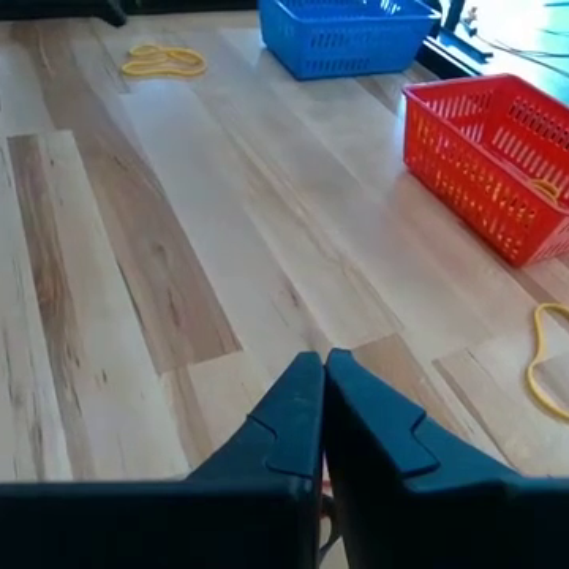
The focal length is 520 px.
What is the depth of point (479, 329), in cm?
28.5
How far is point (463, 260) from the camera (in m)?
0.33
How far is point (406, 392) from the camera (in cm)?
25.0
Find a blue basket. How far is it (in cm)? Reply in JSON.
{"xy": [334, 38], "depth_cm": 45.5}
